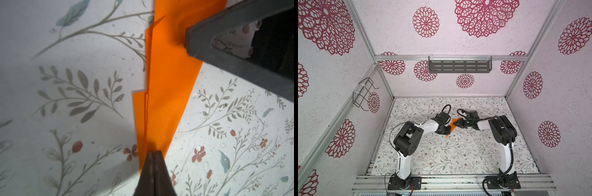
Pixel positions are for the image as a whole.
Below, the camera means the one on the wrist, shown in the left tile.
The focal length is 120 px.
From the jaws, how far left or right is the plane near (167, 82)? Close to 11 mm to the right.
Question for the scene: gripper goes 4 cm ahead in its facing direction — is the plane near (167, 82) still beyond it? No.
